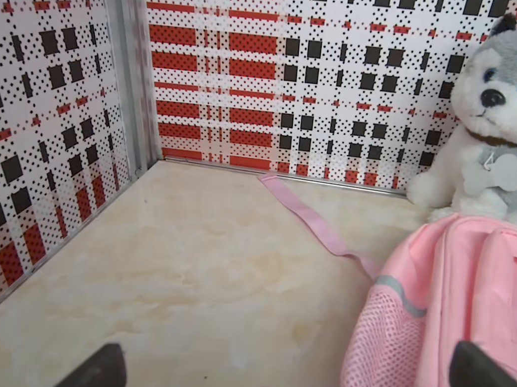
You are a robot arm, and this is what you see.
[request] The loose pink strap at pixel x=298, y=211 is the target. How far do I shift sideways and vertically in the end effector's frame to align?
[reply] right by 0.8 inches and down by 6.0 inches
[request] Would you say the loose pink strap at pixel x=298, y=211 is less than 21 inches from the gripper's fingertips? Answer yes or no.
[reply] yes
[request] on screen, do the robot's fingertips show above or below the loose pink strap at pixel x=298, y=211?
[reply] below
